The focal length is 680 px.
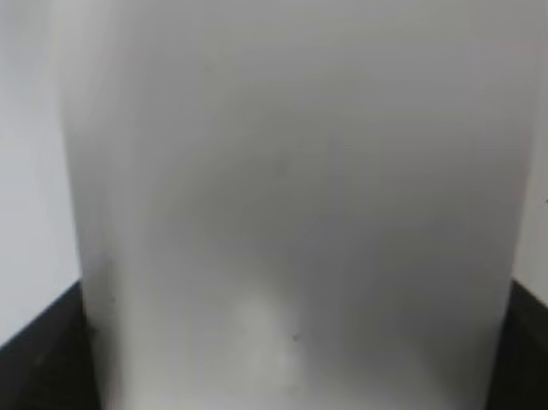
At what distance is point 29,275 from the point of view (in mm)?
166

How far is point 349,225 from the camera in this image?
95 mm

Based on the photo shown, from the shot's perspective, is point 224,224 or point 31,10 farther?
point 31,10

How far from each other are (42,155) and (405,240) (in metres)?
0.09

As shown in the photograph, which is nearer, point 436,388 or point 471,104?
point 471,104

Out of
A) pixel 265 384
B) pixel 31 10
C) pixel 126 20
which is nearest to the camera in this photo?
pixel 126 20

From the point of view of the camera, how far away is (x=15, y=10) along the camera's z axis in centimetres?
14.0

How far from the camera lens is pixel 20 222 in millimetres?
160

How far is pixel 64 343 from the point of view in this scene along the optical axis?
93 millimetres

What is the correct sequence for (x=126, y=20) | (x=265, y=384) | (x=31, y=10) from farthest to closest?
(x=31, y=10), (x=265, y=384), (x=126, y=20)

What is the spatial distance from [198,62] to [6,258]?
100 millimetres

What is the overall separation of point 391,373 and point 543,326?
0.03m

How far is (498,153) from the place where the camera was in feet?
0.30

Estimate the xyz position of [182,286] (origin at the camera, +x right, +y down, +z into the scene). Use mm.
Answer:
(-13, 12, 99)

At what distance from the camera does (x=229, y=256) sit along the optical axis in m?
0.10

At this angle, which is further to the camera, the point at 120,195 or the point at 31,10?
the point at 31,10

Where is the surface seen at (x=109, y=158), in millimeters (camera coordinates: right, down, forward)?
(-22, -6, 91)

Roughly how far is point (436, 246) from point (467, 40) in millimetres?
29

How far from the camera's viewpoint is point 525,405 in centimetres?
9.0

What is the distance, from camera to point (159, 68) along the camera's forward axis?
0.282ft

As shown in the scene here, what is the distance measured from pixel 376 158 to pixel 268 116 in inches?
0.61

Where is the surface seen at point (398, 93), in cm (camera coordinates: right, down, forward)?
(1.6, -1.4, 8.7)
